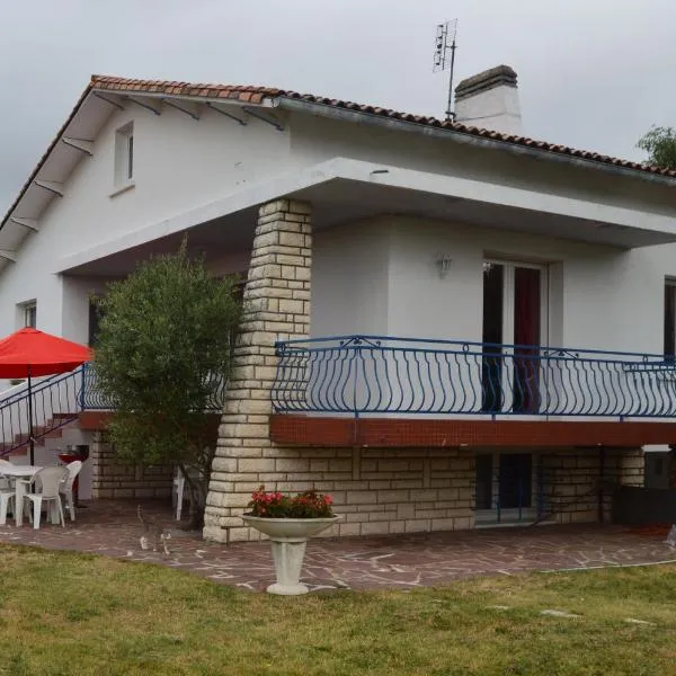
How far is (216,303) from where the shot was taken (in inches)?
465

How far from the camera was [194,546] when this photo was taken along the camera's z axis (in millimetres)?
11281

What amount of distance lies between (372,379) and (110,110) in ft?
23.4

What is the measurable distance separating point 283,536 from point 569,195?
7.93 metres

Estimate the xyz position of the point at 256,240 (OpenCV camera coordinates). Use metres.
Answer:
(-0.98, -1.17, 12.33)

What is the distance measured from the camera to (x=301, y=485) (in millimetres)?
12039

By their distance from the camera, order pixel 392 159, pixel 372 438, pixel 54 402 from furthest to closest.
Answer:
1. pixel 54 402
2. pixel 392 159
3. pixel 372 438

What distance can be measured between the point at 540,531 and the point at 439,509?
1416 millimetres

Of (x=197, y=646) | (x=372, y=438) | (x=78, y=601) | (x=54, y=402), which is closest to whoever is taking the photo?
(x=197, y=646)

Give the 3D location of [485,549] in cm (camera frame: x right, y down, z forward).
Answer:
(167, 240, 1167)

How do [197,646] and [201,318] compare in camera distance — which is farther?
[201,318]

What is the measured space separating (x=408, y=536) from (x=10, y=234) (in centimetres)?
1165

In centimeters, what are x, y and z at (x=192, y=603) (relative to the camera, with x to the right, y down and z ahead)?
(-116, 212, 820)

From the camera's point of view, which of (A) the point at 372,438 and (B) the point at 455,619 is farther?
(A) the point at 372,438

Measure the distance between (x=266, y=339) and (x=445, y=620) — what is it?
16.5 feet

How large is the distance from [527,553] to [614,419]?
446 cm

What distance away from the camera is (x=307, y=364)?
12117 mm

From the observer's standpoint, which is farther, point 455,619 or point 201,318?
point 201,318

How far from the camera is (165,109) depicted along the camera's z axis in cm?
1513

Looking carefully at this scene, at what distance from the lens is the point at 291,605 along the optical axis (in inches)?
322

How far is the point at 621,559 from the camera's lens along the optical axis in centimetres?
1101

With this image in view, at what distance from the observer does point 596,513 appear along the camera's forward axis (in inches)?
593

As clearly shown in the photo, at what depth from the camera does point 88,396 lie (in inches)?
650
